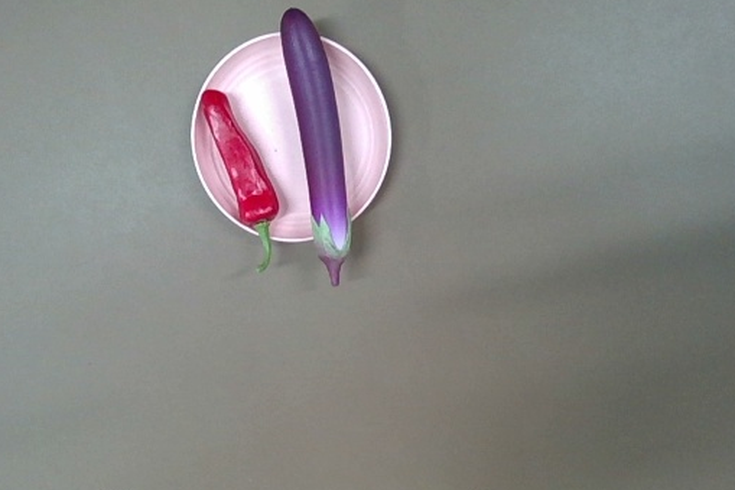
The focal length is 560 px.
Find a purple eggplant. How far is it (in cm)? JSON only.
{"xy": [302, 45], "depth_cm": 48.9}
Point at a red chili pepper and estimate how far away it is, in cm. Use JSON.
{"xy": [253, 190], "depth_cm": 54.7}
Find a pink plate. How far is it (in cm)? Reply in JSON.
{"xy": [250, 75], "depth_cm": 55.4}
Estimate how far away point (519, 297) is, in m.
0.602
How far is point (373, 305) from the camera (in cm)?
61.3
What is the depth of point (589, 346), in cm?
61.1
